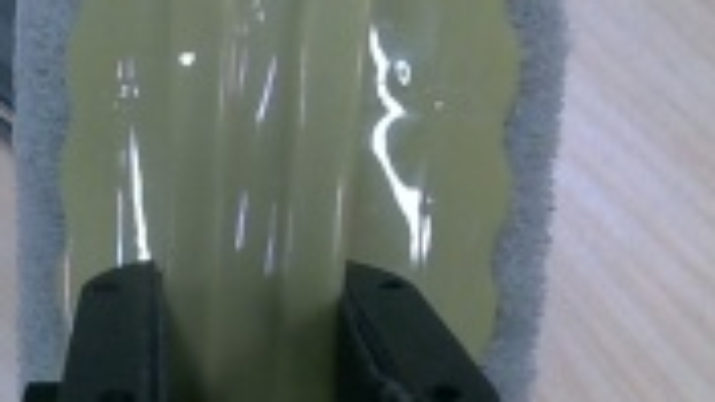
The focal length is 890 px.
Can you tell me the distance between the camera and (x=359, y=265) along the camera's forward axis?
0.108 m

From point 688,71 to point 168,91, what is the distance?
7.10 inches

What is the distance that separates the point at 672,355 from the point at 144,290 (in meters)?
0.198

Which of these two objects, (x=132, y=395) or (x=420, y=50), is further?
(x=420, y=50)

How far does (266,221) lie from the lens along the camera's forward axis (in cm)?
9.6

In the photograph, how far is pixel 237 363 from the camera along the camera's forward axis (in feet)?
0.316

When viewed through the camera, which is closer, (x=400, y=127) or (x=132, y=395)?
(x=132, y=395)

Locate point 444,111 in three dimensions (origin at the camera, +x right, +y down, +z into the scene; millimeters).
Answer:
(10, -11, 118)

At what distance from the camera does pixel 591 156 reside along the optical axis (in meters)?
0.249

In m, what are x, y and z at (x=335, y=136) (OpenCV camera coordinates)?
(-0.003, -0.007, 0.097)

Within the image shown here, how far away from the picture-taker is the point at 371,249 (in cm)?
11.8

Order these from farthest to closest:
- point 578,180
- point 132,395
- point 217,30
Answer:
point 578,180
point 217,30
point 132,395

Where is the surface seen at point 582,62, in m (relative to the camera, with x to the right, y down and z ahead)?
(0.055, -0.034, 0.246)

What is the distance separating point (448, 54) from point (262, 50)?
0.029 metres

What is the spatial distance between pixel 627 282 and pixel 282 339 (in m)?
0.176

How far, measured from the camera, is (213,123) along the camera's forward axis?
0.316ft

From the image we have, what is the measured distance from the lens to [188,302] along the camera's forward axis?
0.321 feet

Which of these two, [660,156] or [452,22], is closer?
[452,22]

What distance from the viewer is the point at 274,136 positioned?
0.316 feet

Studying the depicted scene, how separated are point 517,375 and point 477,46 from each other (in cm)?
6.4

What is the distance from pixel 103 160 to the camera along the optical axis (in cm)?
11.5

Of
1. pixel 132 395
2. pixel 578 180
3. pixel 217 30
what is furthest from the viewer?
pixel 578 180
